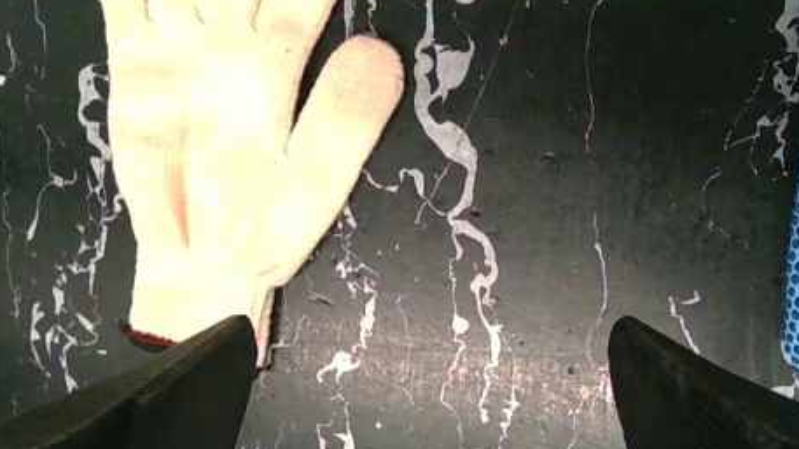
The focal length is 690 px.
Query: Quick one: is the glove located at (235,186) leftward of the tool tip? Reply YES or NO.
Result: YES
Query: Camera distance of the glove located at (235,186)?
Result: 28.6 cm
